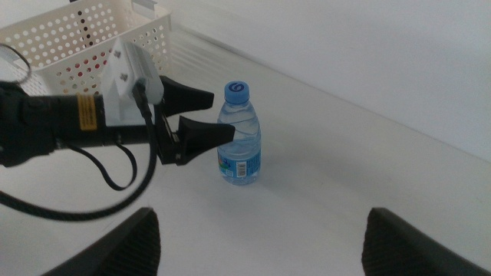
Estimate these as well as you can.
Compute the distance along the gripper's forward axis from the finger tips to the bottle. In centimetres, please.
31.9 cm
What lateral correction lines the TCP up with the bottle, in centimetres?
1.5 cm to the left
